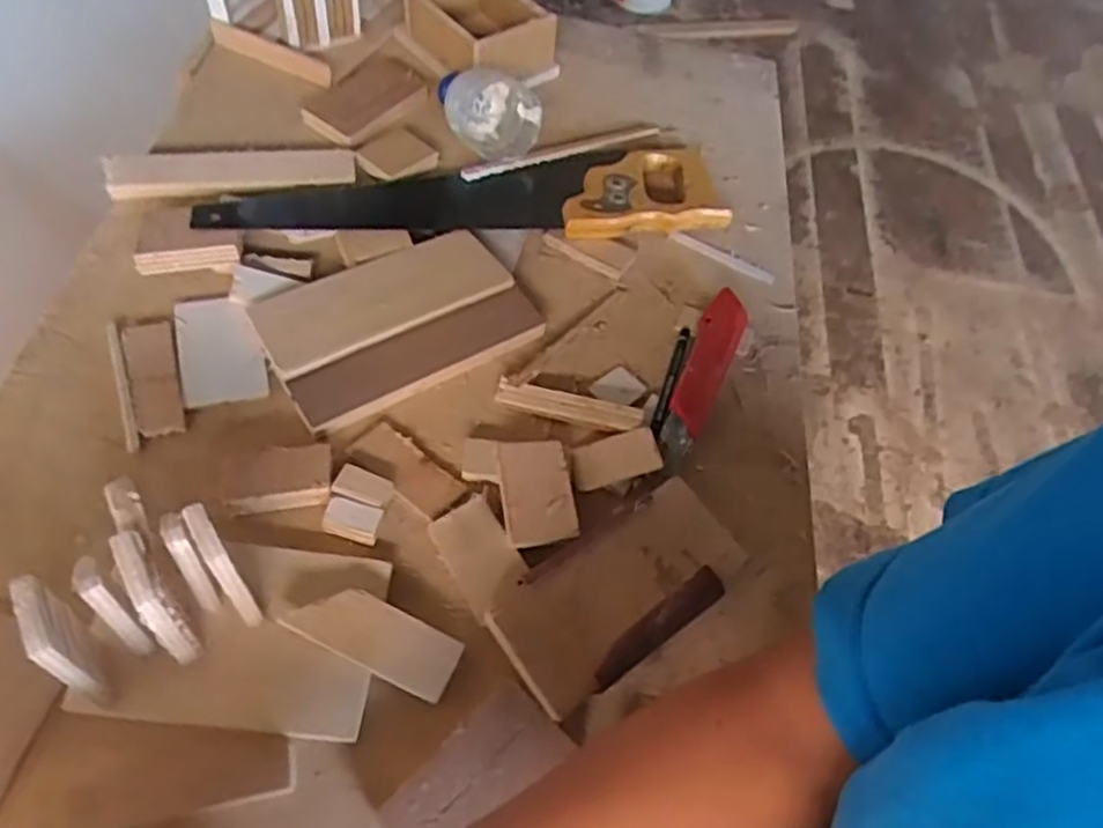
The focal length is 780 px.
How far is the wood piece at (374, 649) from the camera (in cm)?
42.1
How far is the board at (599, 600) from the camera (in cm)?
45.0
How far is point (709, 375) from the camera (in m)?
0.542
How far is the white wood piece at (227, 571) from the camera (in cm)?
39.1
